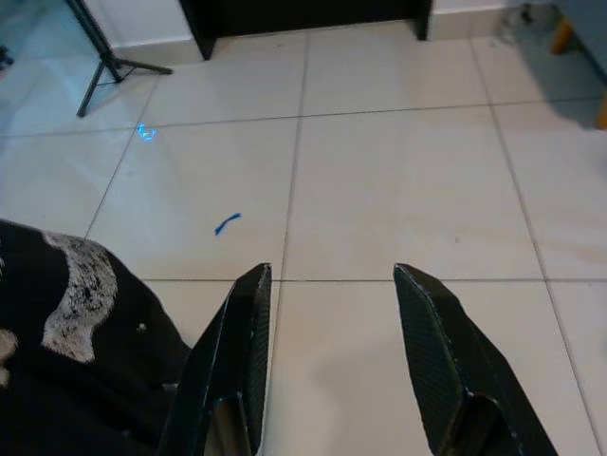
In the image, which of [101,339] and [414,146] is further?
[414,146]

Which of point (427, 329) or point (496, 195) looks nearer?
point (427, 329)

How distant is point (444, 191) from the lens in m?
0.899

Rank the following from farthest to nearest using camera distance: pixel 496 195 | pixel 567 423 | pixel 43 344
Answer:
pixel 496 195
pixel 567 423
pixel 43 344

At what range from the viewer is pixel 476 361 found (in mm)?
72

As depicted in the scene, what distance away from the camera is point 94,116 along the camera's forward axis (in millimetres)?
1280

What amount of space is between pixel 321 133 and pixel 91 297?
853 mm

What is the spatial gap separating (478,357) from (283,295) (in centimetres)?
76.2

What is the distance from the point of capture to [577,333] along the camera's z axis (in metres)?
0.689

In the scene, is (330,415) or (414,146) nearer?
(330,415)

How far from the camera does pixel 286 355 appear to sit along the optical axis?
74.9cm

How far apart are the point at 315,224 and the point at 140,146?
62.0 cm

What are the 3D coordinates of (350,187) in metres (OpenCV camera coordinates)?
(0.119, -0.086, 0.947)

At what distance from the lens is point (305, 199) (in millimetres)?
946

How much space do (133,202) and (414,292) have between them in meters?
1.053

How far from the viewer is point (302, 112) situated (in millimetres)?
1135

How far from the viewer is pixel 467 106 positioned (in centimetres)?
104.7

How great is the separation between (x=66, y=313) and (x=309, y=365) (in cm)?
52.6

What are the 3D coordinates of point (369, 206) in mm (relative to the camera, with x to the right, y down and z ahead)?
(159, -38, 906)

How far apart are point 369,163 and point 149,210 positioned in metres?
0.585

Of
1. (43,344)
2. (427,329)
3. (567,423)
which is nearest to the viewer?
(427,329)

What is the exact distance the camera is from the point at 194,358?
7.5cm

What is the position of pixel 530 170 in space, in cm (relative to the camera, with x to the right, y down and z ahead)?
(54.0, -12.3, 89.9)
